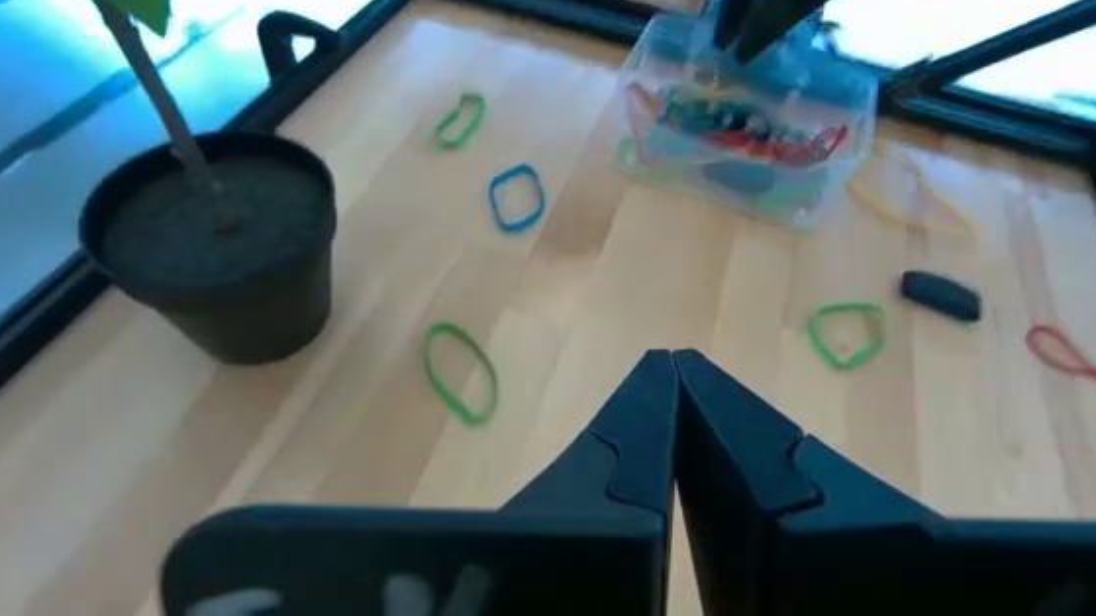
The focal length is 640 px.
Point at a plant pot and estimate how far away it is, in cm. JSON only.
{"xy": [220, 256], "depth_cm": 32.7}
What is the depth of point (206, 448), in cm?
34.7
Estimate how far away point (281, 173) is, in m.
0.371
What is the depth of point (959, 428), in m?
0.414
